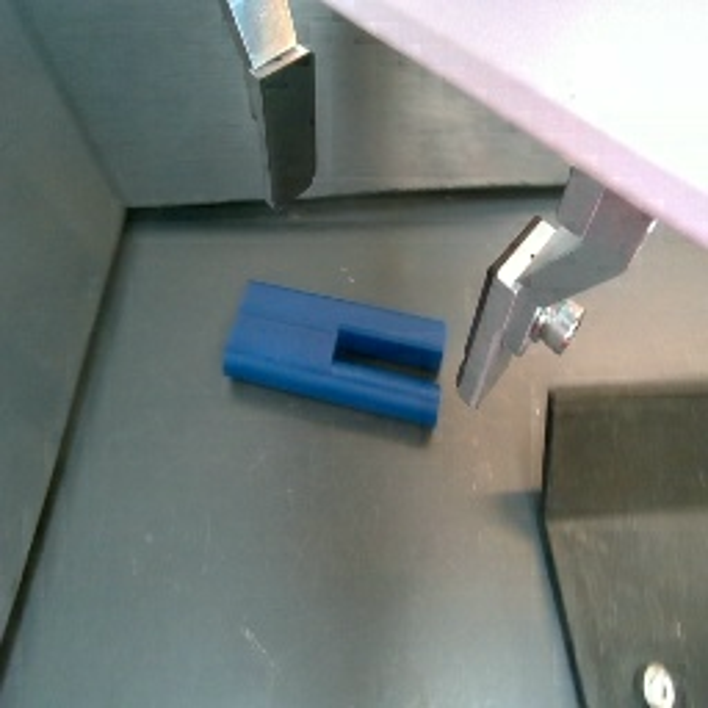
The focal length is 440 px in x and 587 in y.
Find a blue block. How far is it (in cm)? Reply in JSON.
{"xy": [344, 352], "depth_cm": 21.3}
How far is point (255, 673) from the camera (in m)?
0.157
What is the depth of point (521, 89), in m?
0.068
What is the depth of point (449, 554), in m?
0.174
